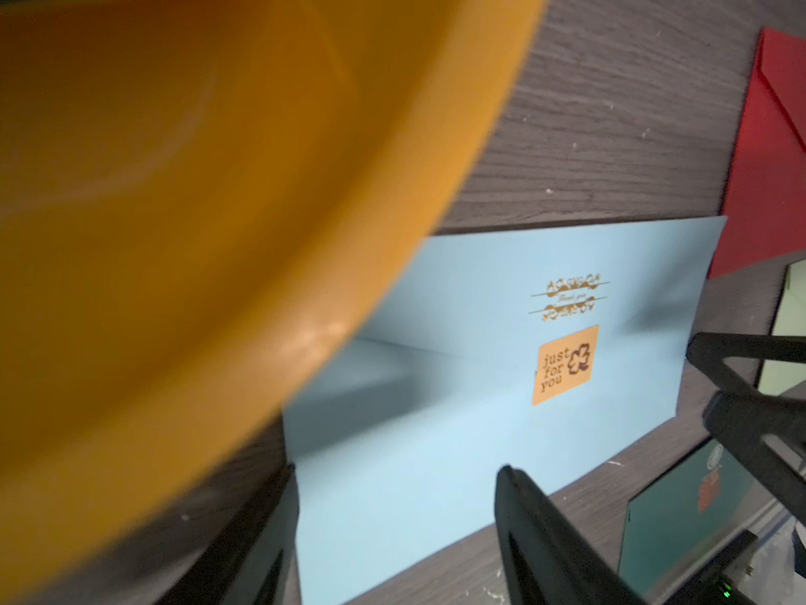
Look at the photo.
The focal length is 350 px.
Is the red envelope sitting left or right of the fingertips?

Right.

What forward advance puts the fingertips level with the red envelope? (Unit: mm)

Approximately 144 millimeters.

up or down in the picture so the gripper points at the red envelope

Up.

